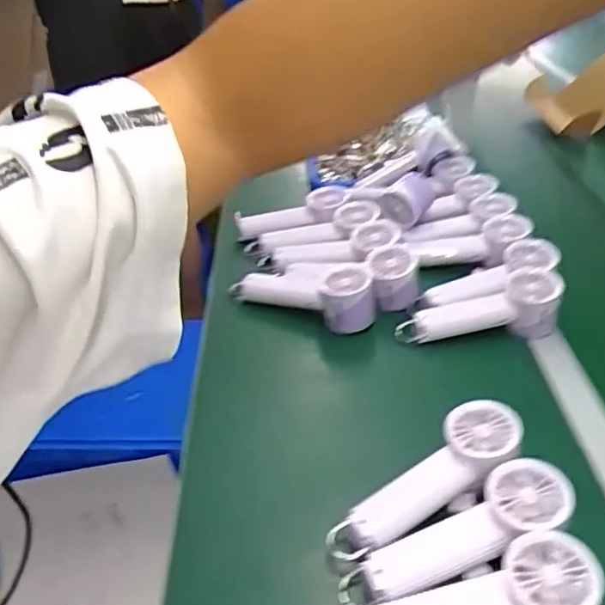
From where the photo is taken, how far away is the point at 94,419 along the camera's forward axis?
116.0 cm

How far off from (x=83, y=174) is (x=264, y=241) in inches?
24.15

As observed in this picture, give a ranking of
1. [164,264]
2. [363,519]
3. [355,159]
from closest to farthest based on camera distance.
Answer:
[164,264] < [363,519] < [355,159]

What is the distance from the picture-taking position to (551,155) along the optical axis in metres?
1.08

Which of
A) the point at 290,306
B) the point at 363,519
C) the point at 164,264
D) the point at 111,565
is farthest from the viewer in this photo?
the point at 111,565

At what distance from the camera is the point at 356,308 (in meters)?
0.71

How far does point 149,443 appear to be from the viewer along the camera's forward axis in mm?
1174

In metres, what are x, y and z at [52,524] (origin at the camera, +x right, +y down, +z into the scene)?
(-0.500, 0.444, 1.200)

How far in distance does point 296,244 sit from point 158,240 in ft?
1.86

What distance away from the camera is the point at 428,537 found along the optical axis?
1.585 feet

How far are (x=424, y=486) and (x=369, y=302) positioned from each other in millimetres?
257

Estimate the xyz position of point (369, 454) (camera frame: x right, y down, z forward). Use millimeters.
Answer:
(69, 156, 613)

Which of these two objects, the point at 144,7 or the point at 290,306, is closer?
the point at 290,306

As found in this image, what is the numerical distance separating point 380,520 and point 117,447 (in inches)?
31.91

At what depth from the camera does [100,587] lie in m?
1.25

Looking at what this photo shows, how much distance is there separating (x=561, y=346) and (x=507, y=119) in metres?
0.98

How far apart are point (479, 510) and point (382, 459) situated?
0.14m

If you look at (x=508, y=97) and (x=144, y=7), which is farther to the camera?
(x=508, y=97)

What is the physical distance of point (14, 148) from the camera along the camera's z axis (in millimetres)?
240

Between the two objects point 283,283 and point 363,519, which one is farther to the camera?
point 283,283

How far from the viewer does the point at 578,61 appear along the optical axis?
1.48m

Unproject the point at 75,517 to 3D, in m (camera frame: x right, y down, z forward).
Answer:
(-0.460, 0.435, 1.211)

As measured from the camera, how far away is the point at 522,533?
451 mm
